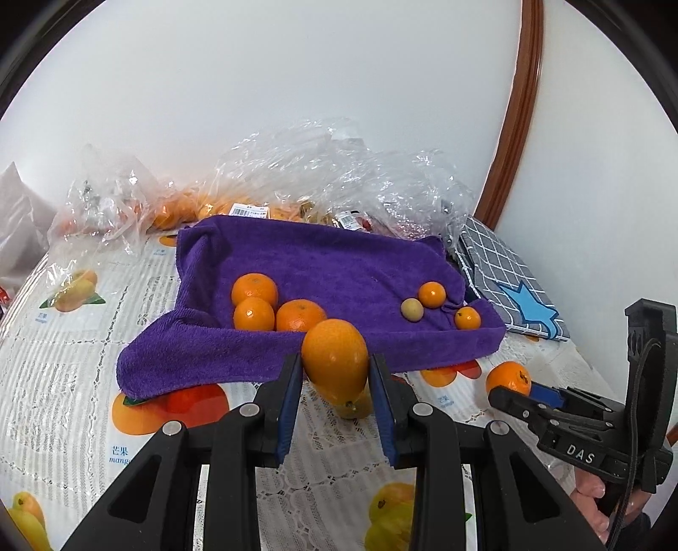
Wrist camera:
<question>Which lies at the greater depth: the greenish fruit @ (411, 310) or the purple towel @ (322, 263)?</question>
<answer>the purple towel</answer>
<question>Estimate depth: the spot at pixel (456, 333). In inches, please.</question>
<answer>It's roughly 9 in from the lens.</answer>
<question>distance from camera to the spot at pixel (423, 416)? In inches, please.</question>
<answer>About 3 in.</answer>
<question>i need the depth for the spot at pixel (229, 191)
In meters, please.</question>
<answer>0.36 m or so.</answer>
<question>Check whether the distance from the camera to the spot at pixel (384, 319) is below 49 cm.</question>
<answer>yes</answer>
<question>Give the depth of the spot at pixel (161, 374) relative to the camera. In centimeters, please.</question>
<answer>Its depth is about 14 cm.</answer>
